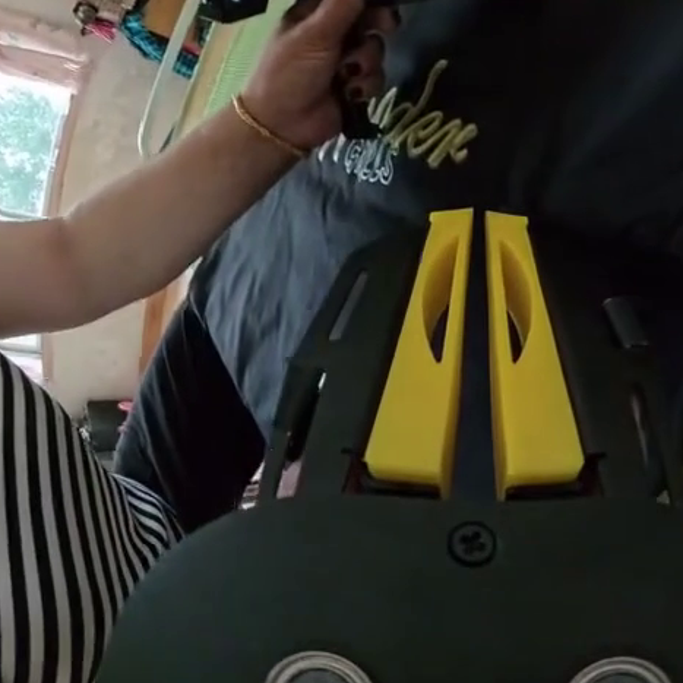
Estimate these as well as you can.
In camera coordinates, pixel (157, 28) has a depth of 2086 mm.
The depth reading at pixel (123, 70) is 2710 mm.
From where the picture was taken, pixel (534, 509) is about 52 mm away.
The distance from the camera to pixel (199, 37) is 2244 mm.
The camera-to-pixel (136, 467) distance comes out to 658 mm.
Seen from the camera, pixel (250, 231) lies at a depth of 550 mm.
